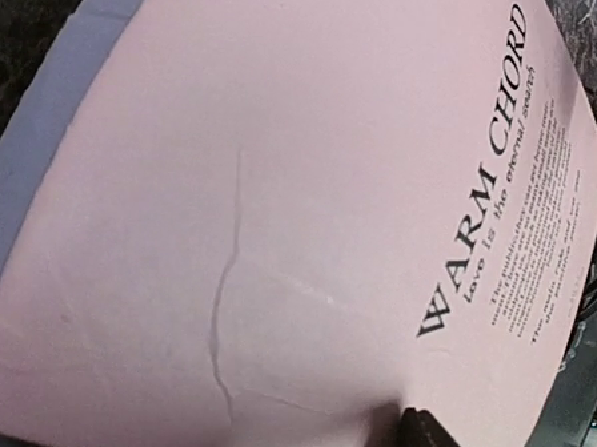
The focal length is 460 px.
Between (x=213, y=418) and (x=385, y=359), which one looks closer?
(x=213, y=418)

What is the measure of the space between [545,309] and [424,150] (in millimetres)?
102

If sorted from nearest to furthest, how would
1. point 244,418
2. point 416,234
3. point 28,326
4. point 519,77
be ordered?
point 28,326 < point 244,418 < point 416,234 < point 519,77

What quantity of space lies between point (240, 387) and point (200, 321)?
13mm

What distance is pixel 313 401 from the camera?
7.5 centimetres

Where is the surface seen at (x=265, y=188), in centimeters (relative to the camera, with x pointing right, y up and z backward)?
(-0.5, 0.5, -6.4)

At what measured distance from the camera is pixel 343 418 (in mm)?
81

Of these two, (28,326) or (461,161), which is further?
(461,161)

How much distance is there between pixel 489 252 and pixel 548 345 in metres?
0.08

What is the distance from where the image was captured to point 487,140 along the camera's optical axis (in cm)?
10.1

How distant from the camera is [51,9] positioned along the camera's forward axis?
7.4 centimetres

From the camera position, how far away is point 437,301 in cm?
9.5

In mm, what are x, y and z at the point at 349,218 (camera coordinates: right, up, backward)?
(8, 1, -74)

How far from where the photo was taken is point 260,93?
0.202ft

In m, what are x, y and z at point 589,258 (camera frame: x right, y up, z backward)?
(0.137, -0.019, -0.186)

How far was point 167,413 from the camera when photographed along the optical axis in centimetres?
5.9

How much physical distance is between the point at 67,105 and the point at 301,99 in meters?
0.03

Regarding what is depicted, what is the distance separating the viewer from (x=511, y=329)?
0.13m

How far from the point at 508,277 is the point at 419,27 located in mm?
75

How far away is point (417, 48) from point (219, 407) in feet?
0.24

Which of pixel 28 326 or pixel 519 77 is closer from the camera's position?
pixel 28 326

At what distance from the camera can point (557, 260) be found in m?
0.15

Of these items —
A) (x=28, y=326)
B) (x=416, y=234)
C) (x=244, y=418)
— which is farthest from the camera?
(x=416, y=234)
